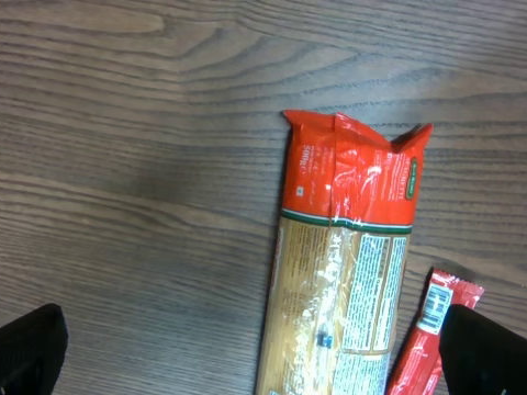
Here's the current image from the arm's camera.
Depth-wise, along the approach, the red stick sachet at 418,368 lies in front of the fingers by 10.0 centimetres.
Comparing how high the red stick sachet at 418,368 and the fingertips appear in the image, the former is lower.
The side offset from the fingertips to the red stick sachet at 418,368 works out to 12.0 centimetres to the right.
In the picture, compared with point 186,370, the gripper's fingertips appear higher.
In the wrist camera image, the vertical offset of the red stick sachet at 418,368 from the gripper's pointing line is 14.4 centimetres down.
